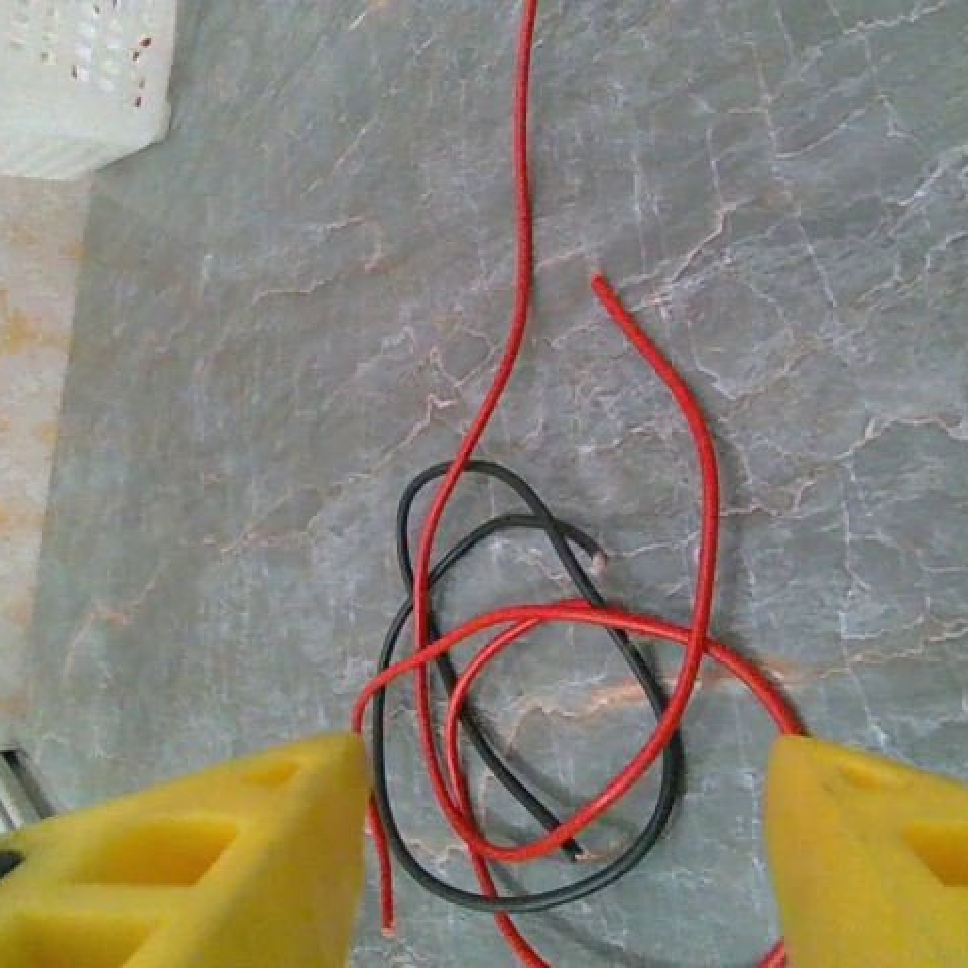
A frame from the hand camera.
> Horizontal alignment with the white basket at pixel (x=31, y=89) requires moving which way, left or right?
left
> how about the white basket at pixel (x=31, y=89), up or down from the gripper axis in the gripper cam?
up
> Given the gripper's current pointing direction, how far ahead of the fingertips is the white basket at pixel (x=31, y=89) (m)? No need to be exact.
0.35
